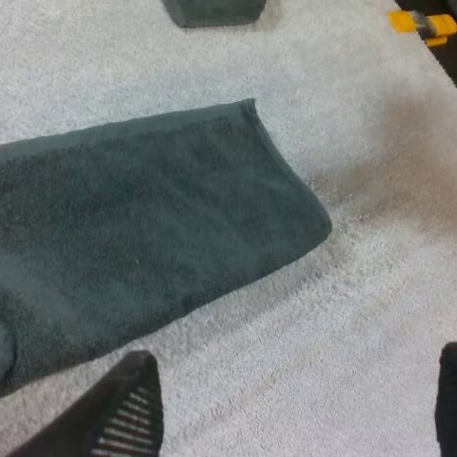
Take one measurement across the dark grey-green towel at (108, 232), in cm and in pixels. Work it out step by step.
Actual size ≈ 14.1 cm
Edges: (66, 134), (150, 331)
Apparent size = √((150 - 66)² + (331 - 134)²) = 214 px
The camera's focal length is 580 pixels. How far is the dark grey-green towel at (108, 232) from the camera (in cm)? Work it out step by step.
Distance from the camera = focal length × actual size / apparent size = 580 × 14.1 / 214 = 38.2 cm
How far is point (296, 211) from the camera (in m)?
0.45
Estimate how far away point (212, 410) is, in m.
0.35
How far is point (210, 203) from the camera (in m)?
0.41
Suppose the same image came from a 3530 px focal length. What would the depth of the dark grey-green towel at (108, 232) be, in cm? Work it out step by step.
Distance from the camera = focal length × actual size / apparent size = 3530 × 14.1 / 214 = 232.6 cm
